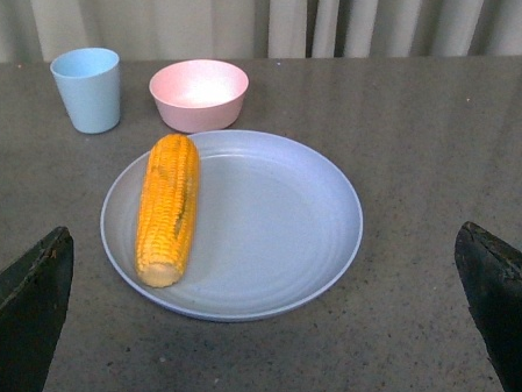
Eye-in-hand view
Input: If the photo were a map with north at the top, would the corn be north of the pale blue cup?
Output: no
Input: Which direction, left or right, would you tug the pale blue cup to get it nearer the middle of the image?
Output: right
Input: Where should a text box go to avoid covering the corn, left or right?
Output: right
